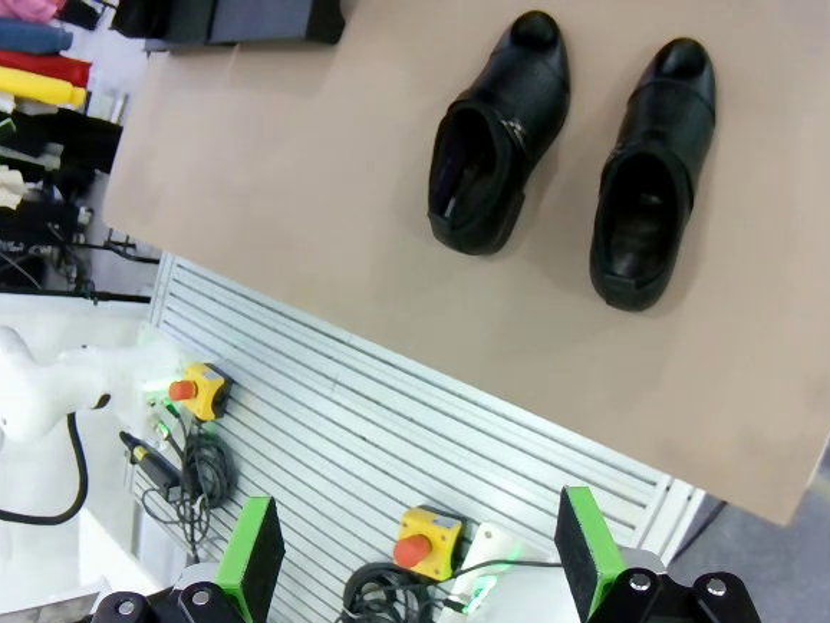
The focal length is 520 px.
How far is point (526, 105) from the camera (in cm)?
43.7
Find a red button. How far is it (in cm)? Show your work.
Pixel: (412, 549)
Opposite edges: (393, 557), (430, 545)
Apparent size = sqrt((430 - 393)**2 + (557 - 545)**2) = 39 px
Real size ~ 4.9 cm
Distance from the camera = focal length * real size / apparent size = 520 * 4.9 / 39 = 65.3 cm
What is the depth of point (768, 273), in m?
0.387
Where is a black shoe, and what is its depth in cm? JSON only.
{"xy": [501, 125], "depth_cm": 41.6}
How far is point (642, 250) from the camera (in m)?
0.412
